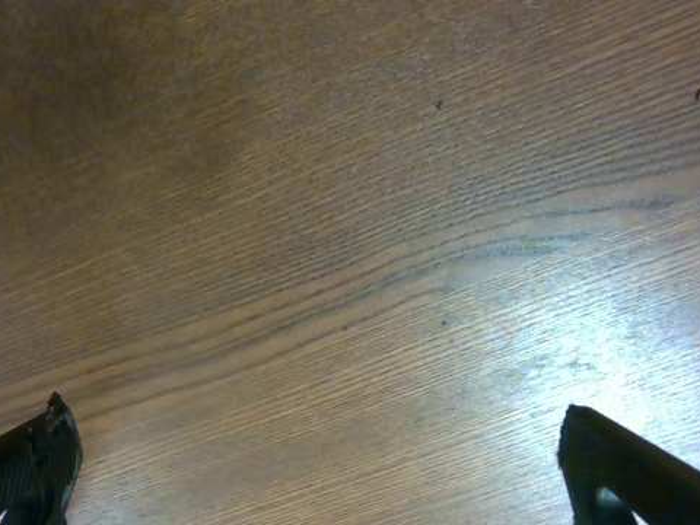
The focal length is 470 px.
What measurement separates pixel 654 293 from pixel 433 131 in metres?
0.121

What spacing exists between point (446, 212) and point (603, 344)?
9.5 cm

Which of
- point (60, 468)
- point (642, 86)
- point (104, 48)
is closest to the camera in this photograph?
point (60, 468)

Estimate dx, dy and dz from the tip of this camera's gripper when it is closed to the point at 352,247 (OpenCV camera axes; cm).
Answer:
(0.9, -4.1, 10.2)

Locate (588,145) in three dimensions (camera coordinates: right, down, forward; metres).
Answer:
(0.094, -0.047, 0.196)

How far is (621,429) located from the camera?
8.4cm

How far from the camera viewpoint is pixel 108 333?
195mm

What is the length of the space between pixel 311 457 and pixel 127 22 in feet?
0.649

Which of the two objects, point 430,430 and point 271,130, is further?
point 430,430

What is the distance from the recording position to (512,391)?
22.1 centimetres

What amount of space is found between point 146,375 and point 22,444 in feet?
0.444

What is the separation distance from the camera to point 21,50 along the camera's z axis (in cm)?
16.5

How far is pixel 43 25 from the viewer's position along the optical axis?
164 mm

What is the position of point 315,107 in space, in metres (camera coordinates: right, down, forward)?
(-0.013, -0.060, 0.182)

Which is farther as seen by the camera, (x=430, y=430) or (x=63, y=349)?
(x=430, y=430)

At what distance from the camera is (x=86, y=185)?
0.179m

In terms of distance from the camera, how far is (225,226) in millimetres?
189

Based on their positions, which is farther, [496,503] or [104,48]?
[496,503]

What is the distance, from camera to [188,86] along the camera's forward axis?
0.175 m

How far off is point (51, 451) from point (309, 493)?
0.545 feet

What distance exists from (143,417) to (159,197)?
10.1 cm

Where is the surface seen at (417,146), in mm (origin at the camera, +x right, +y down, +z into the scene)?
(26, -46, 189)

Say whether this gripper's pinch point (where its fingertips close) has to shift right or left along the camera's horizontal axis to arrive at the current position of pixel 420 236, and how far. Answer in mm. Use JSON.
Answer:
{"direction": "right", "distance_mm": 37}

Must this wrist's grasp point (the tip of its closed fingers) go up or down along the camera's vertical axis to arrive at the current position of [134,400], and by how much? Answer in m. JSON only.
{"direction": "down", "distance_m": 0.027}

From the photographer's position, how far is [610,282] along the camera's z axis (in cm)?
21.2

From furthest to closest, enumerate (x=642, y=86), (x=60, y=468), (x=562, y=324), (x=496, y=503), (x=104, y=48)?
1. (x=496, y=503)
2. (x=562, y=324)
3. (x=642, y=86)
4. (x=104, y=48)
5. (x=60, y=468)

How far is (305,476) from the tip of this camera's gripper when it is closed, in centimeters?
14.4
